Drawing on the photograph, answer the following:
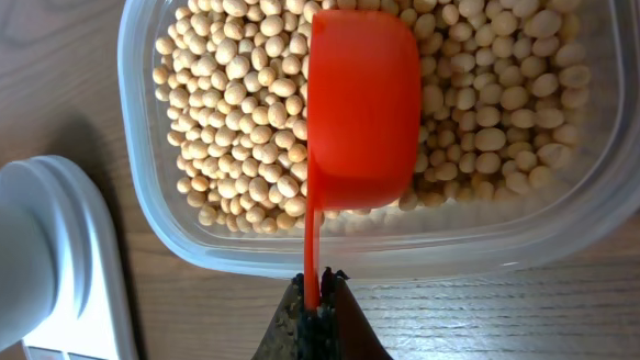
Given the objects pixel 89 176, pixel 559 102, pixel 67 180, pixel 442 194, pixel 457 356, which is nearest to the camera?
pixel 559 102

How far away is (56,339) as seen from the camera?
28.7 centimetres

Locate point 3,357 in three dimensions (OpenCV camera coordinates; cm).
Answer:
(-37.2, 20.9, 40.0)

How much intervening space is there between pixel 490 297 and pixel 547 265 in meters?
0.026

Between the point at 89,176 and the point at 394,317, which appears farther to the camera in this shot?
the point at 89,176

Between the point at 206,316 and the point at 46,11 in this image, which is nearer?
the point at 206,316

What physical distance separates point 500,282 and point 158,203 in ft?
0.467

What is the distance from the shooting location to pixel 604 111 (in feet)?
0.280

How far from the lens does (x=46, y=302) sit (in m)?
0.241

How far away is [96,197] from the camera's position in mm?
261

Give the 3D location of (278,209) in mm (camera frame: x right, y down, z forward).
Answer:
(-15, 11, 130)

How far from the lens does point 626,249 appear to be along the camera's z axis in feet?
0.422

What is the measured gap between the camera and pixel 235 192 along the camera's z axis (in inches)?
5.26

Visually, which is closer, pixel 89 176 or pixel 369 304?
pixel 369 304

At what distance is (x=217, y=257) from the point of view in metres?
0.123

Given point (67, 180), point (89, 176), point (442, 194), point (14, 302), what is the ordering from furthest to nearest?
point (89, 176) → point (67, 180) → point (14, 302) → point (442, 194)

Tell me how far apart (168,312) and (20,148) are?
0.246 m

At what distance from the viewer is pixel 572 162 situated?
0.301 ft

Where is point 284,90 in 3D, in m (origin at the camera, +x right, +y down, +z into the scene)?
(-0.013, -0.032, 0.127)

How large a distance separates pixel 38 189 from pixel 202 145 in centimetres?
19.5

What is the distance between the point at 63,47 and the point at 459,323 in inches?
13.99

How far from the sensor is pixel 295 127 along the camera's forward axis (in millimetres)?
125
